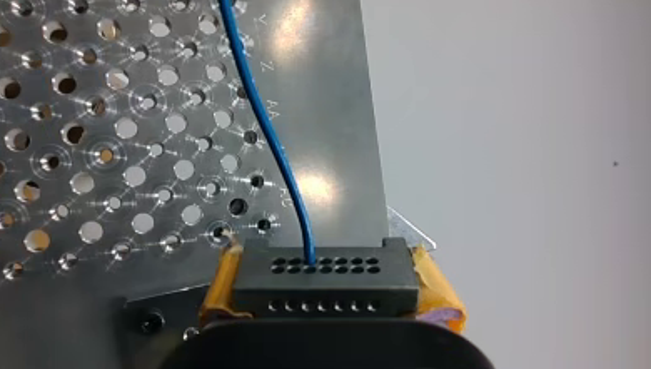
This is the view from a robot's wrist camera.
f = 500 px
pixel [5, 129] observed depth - 194 mm
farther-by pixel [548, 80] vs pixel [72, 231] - 97 mm
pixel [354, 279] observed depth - 110 mm
